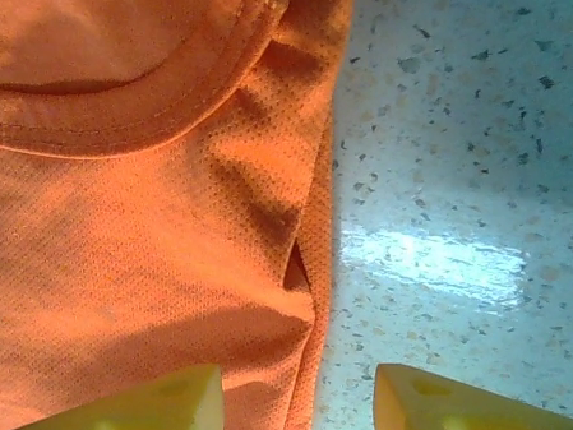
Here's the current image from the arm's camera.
Input: Given the surface at column 111, row 285 and the surface at column 98, row 412, return the one closer to the camera.
Output: The surface at column 98, row 412
Input: What is the distance between the camera and the surface at column 350, row 200 (centimeters)?
Output: 12.6 cm
Input: How far does the surface at column 232, row 352 lie from the point of view of this shot (centimeters)?
Output: 14.9 cm
